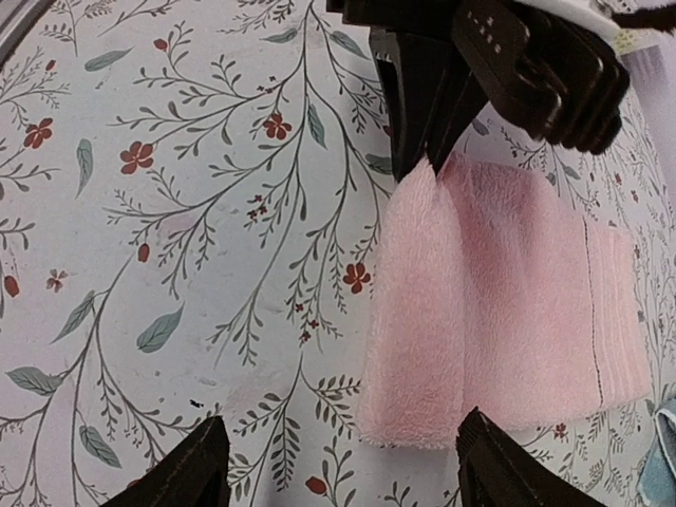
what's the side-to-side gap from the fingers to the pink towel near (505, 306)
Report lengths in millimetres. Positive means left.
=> -91
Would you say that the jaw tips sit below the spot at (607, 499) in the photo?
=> no
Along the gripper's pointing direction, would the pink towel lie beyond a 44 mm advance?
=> yes
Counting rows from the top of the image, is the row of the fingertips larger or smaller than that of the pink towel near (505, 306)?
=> larger
